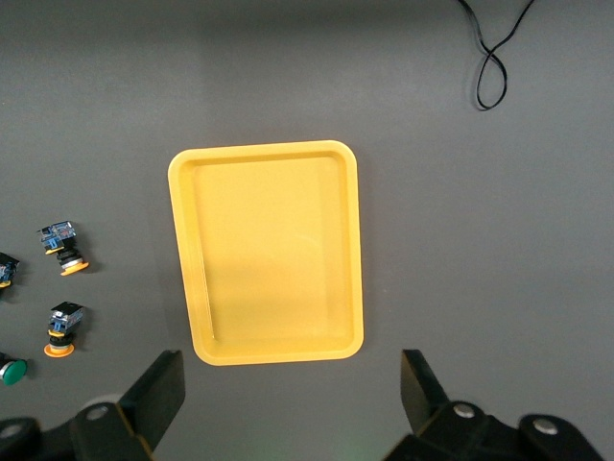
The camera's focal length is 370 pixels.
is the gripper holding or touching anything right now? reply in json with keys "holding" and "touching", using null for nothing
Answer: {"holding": null, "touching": null}
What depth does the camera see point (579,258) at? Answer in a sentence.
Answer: Relative to the camera, point (579,258) sits at a depth of 57.2 cm.
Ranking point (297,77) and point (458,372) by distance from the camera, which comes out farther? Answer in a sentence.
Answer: Seen from the camera, of point (297,77) and point (458,372) the further one is point (458,372).
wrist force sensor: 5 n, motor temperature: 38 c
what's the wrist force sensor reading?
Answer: the wrist force sensor reads 5 n.
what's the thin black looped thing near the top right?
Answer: a cable
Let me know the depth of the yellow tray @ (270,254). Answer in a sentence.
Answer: The distance between the lens and the yellow tray @ (270,254) is 57.3 cm.
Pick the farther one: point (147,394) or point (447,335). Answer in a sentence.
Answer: Of the pair point (147,394) and point (447,335), the one farther out is point (447,335).
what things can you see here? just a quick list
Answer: yellow tray, black cable, small parts with coloured discs, gripper fingers
